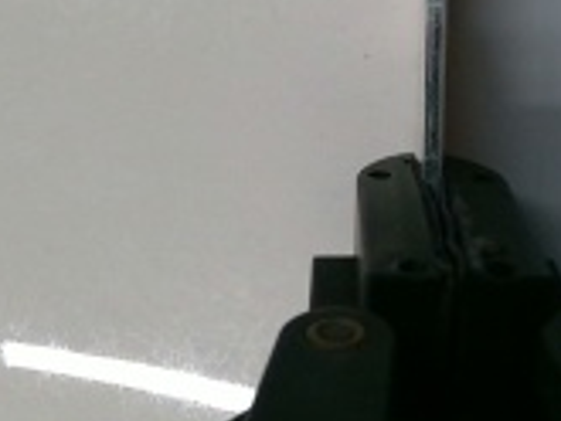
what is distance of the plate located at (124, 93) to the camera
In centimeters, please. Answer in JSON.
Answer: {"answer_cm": 18.5}
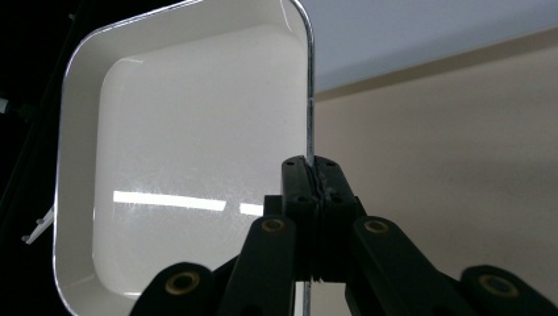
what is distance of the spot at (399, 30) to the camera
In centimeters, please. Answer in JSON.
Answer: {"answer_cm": 25.8}
